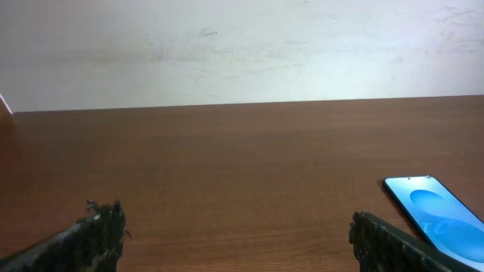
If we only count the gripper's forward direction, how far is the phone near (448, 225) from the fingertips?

~14.2 cm

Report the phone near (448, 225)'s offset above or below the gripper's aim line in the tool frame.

down by 14.9 cm

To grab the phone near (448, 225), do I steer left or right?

right

